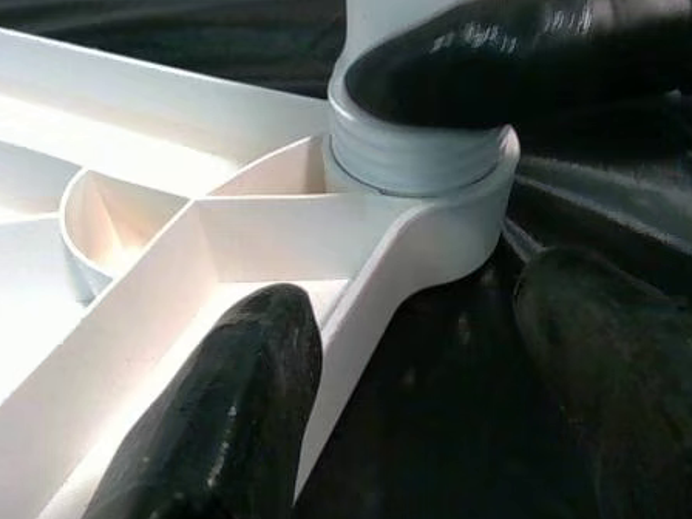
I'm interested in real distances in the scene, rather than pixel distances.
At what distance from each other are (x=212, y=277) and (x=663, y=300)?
119mm

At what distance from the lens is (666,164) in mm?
203

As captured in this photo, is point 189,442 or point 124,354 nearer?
point 189,442

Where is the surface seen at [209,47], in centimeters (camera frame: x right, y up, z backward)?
(-5.9, 9.2, -26.9)

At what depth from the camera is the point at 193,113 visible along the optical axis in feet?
0.668

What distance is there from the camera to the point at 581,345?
81 mm

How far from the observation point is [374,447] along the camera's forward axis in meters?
0.149

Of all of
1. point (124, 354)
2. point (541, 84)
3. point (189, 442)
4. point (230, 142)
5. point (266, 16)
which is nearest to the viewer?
point (189, 442)

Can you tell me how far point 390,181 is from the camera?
0.474 ft

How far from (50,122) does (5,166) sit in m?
0.038

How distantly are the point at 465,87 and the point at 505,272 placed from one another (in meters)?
0.074

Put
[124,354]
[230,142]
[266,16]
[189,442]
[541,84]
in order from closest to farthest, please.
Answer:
[189,442] → [541,84] → [124,354] → [230,142] → [266,16]

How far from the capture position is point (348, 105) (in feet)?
0.462

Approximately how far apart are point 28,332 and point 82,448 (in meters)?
0.051

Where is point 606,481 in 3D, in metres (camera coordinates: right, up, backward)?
(0.031, -0.026, -0.076)

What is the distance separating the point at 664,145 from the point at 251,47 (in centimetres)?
16.9

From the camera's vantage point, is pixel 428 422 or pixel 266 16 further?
pixel 266 16

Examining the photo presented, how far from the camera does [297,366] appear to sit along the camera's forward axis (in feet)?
0.279

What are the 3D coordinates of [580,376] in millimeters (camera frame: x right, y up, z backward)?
(30, -15, -81)

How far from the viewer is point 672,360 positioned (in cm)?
6.5

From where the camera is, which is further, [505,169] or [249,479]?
[505,169]

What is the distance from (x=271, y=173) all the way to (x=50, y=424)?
3.05 inches

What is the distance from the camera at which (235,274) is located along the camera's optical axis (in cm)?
16.8
